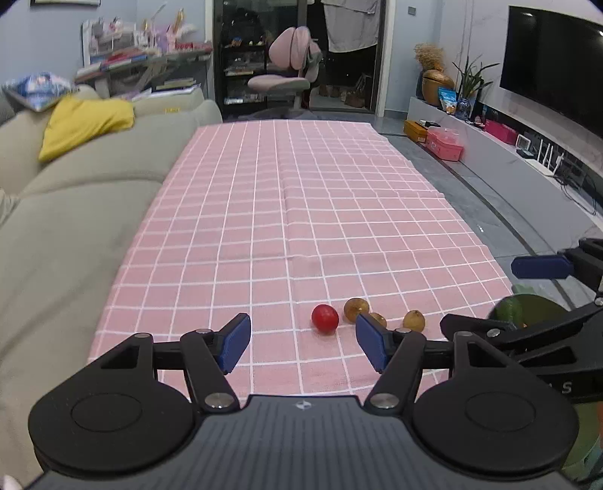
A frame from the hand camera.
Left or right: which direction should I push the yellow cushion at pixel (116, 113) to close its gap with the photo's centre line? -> right
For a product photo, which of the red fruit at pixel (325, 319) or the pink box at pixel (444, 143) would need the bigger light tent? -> the pink box
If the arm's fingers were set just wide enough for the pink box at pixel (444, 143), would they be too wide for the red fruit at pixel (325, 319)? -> yes
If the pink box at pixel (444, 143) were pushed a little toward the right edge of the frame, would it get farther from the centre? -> yes
